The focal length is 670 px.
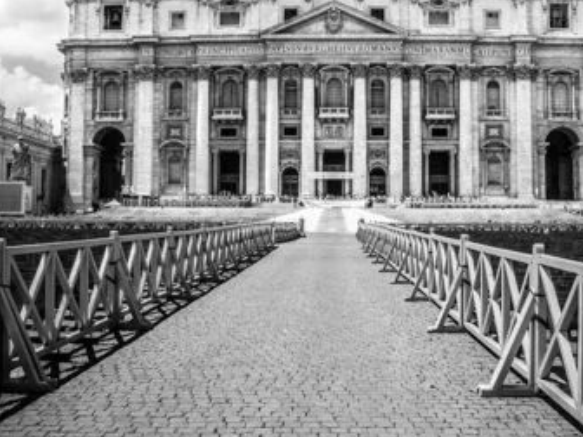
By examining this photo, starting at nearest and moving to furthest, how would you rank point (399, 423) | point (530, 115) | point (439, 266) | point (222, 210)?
point (399, 423) → point (439, 266) → point (222, 210) → point (530, 115)

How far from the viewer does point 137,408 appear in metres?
6.00

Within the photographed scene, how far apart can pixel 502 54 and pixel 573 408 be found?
66215 millimetres

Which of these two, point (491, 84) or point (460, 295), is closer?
point (460, 295)

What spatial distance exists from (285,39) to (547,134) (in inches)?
1113

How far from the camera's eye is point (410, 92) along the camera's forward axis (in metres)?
66.2

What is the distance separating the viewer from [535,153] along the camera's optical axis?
65762 mm

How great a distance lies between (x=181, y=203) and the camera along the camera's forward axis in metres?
60.4

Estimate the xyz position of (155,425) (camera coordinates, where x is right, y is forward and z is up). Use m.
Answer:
(-1.07, 5.50, -1.64)

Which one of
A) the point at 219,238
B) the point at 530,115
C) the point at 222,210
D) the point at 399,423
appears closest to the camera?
the point at 399,423

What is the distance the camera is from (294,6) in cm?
6810

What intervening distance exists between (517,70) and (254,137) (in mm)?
27245

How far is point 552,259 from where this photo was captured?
5944 millimetres

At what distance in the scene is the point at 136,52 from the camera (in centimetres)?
6981

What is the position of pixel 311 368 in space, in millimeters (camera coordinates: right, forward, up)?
(223, 7322, -1610)

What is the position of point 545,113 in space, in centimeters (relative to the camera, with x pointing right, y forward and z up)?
(2573, 6618, 1062)

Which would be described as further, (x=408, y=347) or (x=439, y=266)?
(x=439, y=266)

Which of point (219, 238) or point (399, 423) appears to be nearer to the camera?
point (399, 423)

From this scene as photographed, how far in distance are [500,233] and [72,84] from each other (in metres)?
62.0

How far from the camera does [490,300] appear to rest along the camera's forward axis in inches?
322

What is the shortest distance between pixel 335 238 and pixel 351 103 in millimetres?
32859

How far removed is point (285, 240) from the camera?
110ft

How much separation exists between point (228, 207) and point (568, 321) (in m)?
52.9
